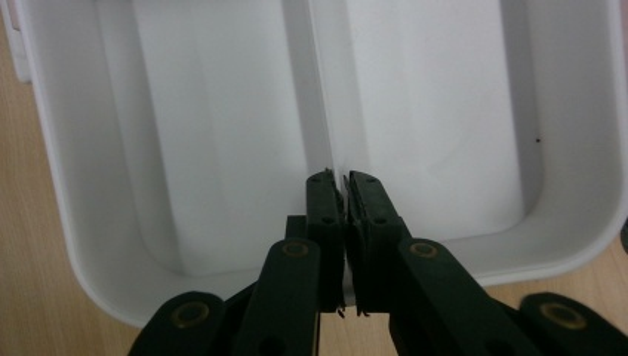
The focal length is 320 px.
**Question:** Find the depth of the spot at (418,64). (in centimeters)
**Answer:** 17.5

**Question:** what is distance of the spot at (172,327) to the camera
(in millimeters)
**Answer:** 52

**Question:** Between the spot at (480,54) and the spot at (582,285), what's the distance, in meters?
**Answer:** 0.211

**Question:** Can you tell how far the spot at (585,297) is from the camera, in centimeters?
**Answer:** 25.5

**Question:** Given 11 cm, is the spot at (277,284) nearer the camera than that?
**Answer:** yes

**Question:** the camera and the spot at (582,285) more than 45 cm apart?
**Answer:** no

